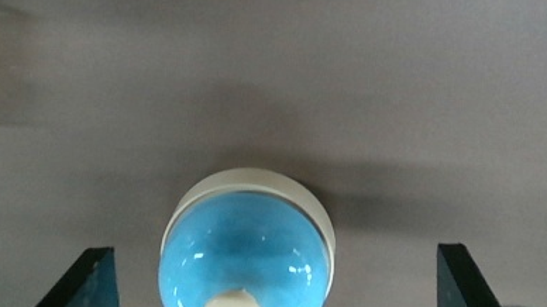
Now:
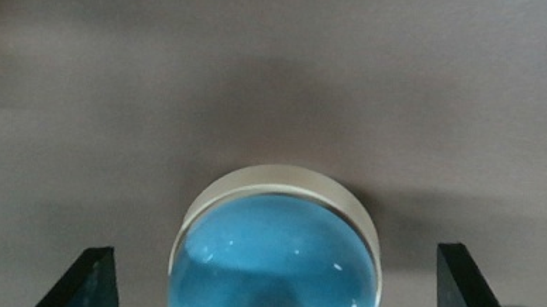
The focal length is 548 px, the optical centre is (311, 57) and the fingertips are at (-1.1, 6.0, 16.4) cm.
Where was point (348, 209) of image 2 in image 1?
[305, 203]
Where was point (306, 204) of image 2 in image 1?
[269, 200]
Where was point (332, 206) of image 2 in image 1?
[291, 201]
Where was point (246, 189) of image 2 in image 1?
[221, 188]
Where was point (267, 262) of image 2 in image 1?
[237, 247]
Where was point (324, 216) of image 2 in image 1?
[284, 208]
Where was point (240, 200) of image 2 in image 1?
[217, 197]
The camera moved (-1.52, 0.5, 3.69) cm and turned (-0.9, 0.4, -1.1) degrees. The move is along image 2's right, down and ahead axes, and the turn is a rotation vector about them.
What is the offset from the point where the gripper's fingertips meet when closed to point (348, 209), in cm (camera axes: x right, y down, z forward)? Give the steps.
Match in image 1: (305, 203)
Lens distortion: small
With the camera's turn undone = (305, 203) rotated by (0.9, -0.4, 1.1) degrees = (298, 194)
Shift in x = 298 − 348 = -50 px
Pixels from centre = 298 − 311 = -13 px
Depth = (focal length × move right − pixels from centre × move ahead) ÷ shift = (548 × (-1.52) − (-13) × 3.69) ÷ (-50) = (-832.96 − (-47.97)) ÷ (-50) = -784.99 ÷ (-50) = 15.7 cm
Right of the camera = (x − centre x) × depth ÷ focal length = (348 − 311) × 15.7 ÷ 548 = 1.1 cm
Down from the camera = (y − centre y) × depth ÷ focal length = (209 − 57) × 15.7 ÷ 548 = 4.4 cm
From the fingertips = (right, down, depth) − fingertips = (1.1, 4.4, 15.7) − (-1.1, 6.0, 16.4) = (2.2, -1.6, -0.7) cm
Would the fingertips close on that exact spot? maybe
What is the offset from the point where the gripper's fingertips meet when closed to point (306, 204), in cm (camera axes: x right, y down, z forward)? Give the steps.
Match in image 1: (269, 200)
Lens distortion: small
With the camera's turn undone = (269, 200) rotated by (0.9, -0.4, 1.1) degrees = (263, 190)
Shift in x = 263 − 306 = -43 px
Pixels from centre = 263 − 311 = -48 px
Depth = (focal length × move right − pixels from centre × move ahead) ÷ shift = (548 × (-1.52) − (-48) × 3.69) ÷ (-43) = (-832.96 − (-177.12)) ÷ (-43) = -655.84 ÷ (-43) = 15.3 cm
Right of the camera = (x − centre x) × depth ÷ focal length = (306 − 311) × 15.3 ÷ 548 = -0.1 cm
Down from the camera = (y − centre y) × depth ÷ focal length = (204 − 57) × 15.3 ÷ 548 = 4.1 cm
From the fingertips = (right, down, depth) − fingertips = (-0.1, 4.1, 15.3) − (-1.1, 6.0, 16.4) = (1.0, -1.9, -1.1) cm
Would the fingertips close on that exact spot? no
